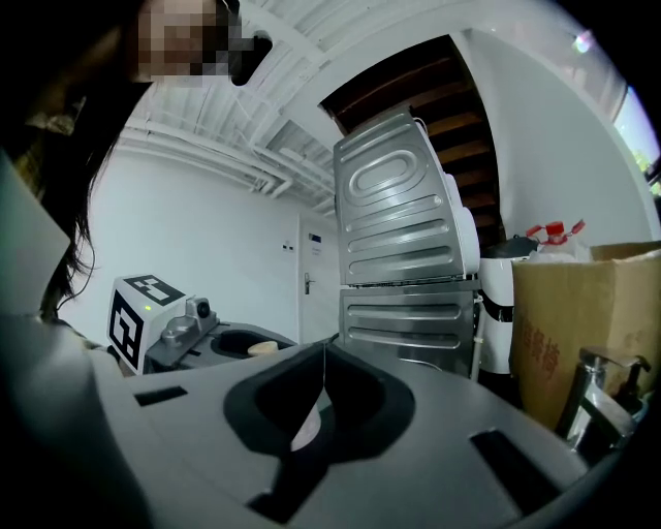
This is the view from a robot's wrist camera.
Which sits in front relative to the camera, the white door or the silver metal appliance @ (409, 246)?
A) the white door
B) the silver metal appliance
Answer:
B
